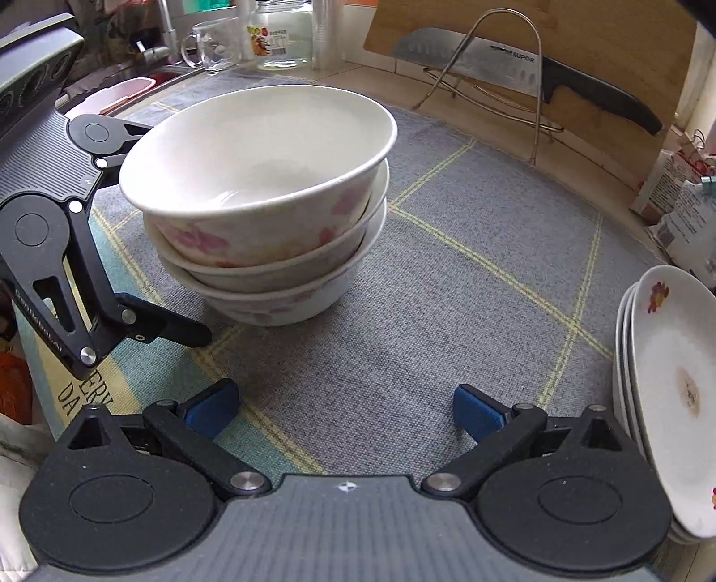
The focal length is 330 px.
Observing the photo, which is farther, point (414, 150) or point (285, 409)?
point (414, 150)

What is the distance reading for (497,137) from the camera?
0.30 meters

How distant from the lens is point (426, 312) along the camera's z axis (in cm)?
17.8

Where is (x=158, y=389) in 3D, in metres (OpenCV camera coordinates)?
(-0.098, 0.043, 0.149)

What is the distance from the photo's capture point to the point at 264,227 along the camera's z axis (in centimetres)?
9.4

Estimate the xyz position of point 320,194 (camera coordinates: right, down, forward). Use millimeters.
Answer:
(-7, -31, 88)

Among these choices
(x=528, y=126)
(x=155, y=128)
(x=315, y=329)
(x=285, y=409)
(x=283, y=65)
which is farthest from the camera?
(x=283, y=65)

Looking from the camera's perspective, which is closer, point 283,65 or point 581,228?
point 581,228

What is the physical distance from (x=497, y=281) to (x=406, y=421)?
10.6 centimetres

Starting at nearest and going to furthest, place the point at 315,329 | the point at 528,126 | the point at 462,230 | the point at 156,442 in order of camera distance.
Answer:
the point at 156,442
the point at 315,329
the point at 462,230
the point at 528,126

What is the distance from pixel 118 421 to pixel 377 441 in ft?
0.35

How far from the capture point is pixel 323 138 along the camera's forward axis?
0.462ft

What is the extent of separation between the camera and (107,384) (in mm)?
147

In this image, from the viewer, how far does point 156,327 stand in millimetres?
138

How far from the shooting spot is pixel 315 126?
140 mm

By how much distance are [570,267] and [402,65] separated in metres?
0.39

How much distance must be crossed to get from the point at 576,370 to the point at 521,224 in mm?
120

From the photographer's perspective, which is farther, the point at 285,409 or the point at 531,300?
the point at 531,300

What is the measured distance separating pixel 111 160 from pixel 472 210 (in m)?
0.24

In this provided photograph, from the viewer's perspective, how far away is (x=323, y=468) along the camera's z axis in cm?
13.4

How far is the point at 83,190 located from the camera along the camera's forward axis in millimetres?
121

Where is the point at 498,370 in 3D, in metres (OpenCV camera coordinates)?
(0.079, 0.033, 0.160)

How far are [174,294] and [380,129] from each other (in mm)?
147
